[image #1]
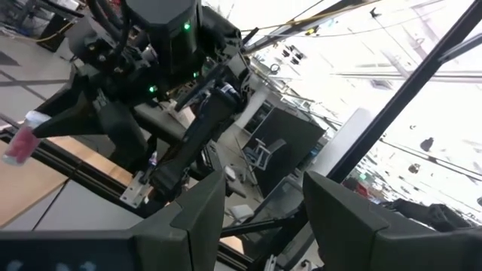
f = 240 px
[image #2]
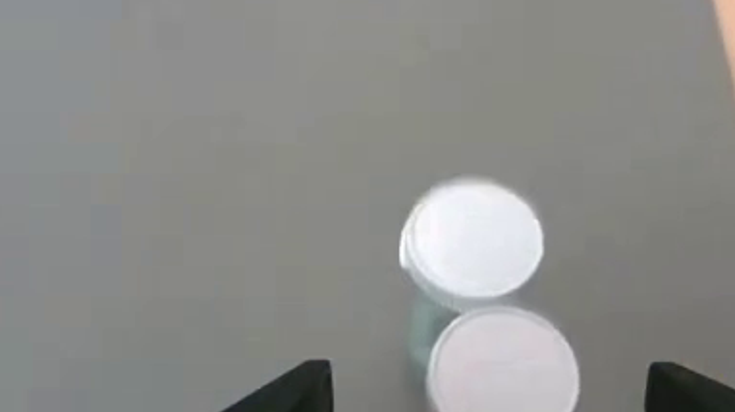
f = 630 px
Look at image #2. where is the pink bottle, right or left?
Right
